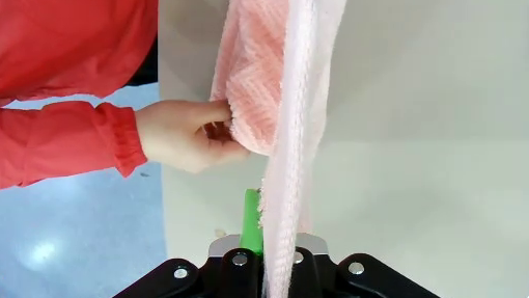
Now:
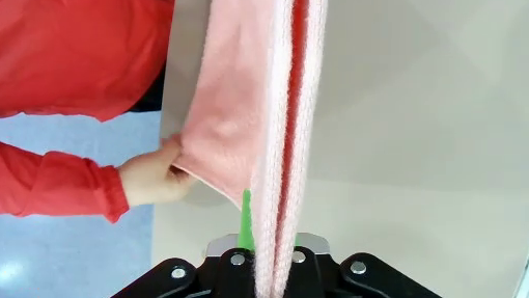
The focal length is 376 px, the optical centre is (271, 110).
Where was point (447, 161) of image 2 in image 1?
[466, 121]
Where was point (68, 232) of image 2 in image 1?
[96, 208]
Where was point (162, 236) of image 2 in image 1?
[172, 215]
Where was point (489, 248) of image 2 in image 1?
[514, 214]
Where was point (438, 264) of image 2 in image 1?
[460, 232]
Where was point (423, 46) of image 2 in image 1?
out of view
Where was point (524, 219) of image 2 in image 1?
out of view
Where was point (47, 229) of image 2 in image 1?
[74, 208]
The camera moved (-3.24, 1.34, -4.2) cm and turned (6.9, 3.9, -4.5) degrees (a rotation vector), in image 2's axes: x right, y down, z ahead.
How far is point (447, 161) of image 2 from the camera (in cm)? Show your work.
In image 1: (466, 121)
Lens distortion: too large to triangulate
Depth by eye ≈ 47.3 cm
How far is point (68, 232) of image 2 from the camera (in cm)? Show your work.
In image 1: (96, 208)
Lens distortion: too large to triangulate
Depth by eye ≈ 175.6 cm
